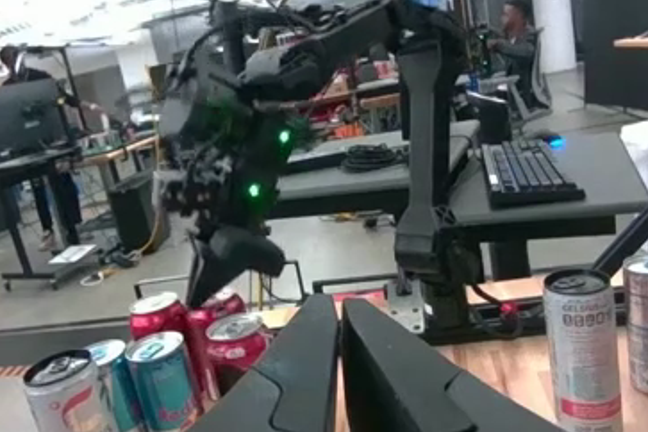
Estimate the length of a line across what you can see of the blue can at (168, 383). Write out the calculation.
True span ≈ 4.6 cm
Edge pixels: (138, 393), (191, 377)
Span in pixels = √((191 − 138)² + (393 − 377)²) = 55 px
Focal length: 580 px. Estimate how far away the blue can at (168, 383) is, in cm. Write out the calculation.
Distance = focal length × true span / span in pixels = 580 × 4.6 / 55 = 48.5 cm
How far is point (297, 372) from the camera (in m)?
0.07
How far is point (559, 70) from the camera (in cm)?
510.9
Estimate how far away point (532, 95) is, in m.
4.84
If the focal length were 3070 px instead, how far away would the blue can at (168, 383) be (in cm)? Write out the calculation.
Distance = focal length × true span / span in pixels = 3070 × 4.6 / 55 = 256.8 cm
